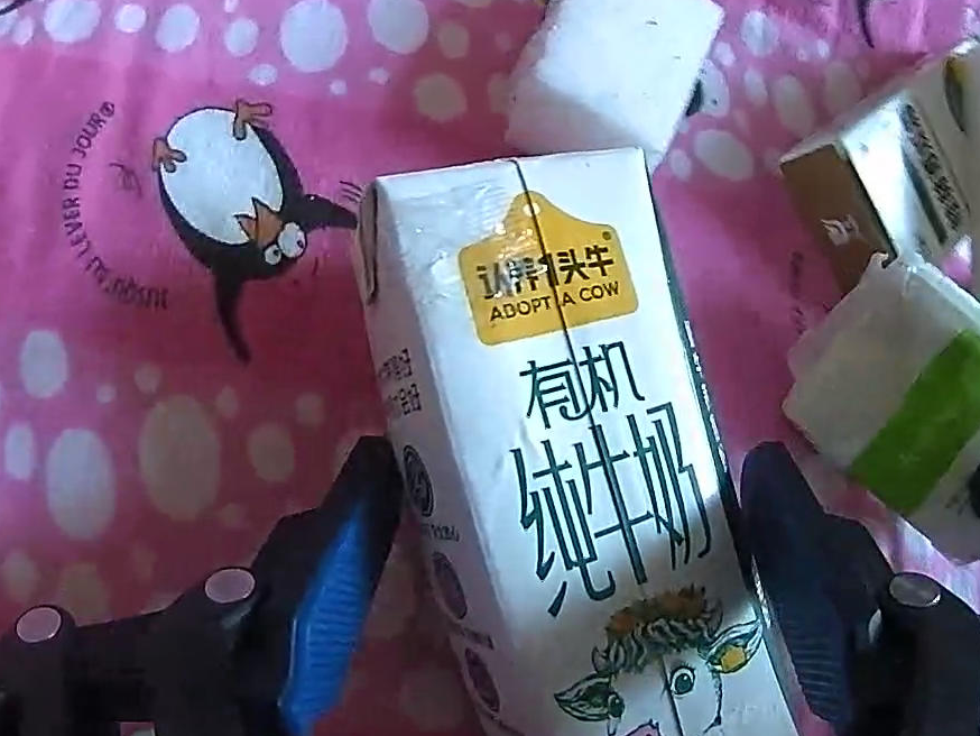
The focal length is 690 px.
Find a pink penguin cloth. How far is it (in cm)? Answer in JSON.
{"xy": [66, 5], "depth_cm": 14.3}
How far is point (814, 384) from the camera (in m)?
0.167
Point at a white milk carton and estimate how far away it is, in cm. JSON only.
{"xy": [553, 435], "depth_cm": 10.0}
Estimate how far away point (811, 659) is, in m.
0.079
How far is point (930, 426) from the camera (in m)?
0.158
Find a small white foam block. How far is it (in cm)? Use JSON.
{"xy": [609, 71], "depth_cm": 15.7}
